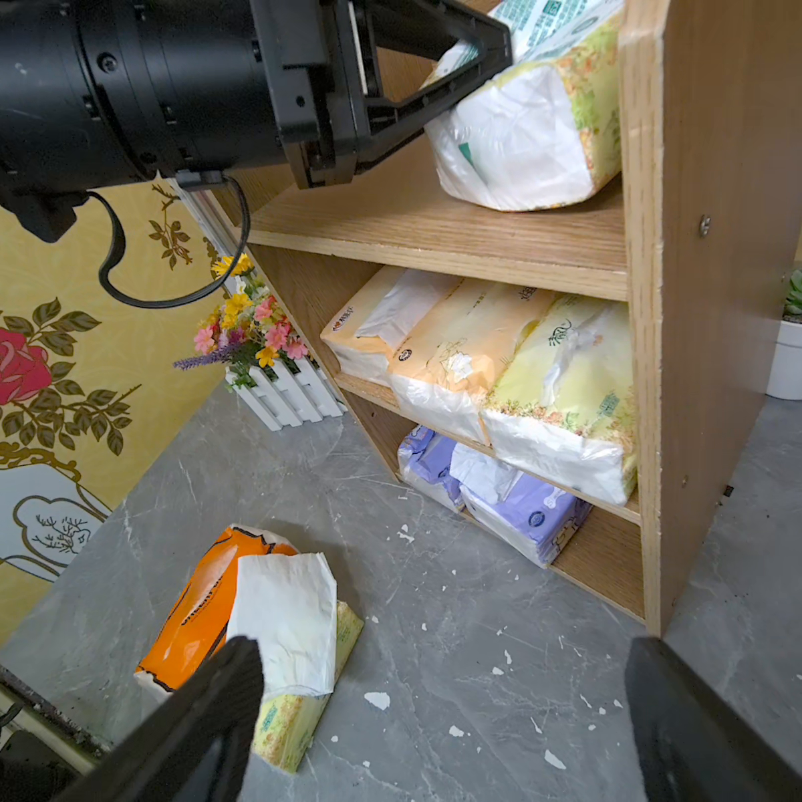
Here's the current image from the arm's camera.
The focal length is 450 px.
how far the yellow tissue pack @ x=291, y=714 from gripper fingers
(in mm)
353 millimetres.
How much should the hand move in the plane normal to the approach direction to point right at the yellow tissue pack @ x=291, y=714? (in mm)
122 millimetres left / 290 millimetres down.
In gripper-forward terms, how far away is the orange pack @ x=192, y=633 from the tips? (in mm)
215 millimetres.
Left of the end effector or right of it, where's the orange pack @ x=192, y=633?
Left.
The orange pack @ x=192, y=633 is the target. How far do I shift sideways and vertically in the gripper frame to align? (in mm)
225 millimetres left / 270 millimetres down.
